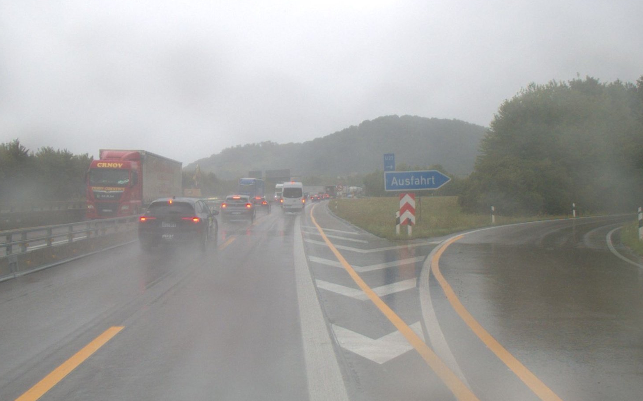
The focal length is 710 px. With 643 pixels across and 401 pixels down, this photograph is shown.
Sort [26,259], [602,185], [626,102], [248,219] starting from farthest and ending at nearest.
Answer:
[626,102]
[602,185]
[248,219]
[26,259]

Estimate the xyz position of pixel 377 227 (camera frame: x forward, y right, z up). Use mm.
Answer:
(28745, 2245, -1023)

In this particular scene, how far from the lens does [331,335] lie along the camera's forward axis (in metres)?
7.79

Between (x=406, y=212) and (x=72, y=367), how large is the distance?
76.1 feet

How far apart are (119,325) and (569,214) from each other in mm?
48495

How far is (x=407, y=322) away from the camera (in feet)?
29.0

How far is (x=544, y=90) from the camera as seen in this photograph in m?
73.5

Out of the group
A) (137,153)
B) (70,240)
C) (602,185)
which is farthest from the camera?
(602,185)

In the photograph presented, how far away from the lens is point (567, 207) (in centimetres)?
6106

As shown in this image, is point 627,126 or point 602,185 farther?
point 627,126

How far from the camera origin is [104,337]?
25.2 ft

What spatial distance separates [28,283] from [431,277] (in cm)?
1788

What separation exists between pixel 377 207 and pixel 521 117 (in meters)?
40.3

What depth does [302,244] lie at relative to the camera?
76.6 feet

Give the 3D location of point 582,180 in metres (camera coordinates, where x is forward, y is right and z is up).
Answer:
(64.53, 23.28, 1.73)

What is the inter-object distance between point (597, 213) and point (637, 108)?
58.7ft

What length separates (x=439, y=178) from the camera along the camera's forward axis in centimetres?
3706

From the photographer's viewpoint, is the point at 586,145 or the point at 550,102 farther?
the point at 550,102

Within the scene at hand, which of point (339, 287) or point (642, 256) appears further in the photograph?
point (339, 287)

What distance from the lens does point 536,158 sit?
214 ft

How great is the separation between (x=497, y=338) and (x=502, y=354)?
2.92 feet

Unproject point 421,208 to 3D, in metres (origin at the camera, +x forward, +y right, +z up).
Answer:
(28.61, 3.98, -0.31)

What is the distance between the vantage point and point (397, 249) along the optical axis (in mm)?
28700
